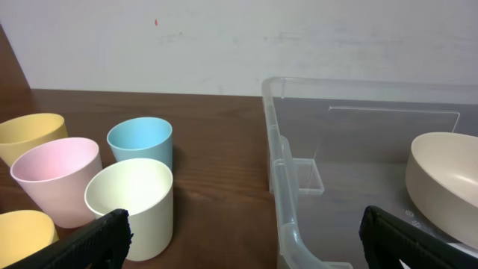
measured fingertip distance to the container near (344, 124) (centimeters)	30
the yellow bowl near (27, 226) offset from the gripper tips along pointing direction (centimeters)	7
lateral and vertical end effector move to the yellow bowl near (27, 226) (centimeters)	left 18; down 8
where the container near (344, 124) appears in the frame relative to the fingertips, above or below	above
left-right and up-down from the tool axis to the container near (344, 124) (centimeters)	right 15; down 7
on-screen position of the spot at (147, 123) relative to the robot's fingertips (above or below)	above
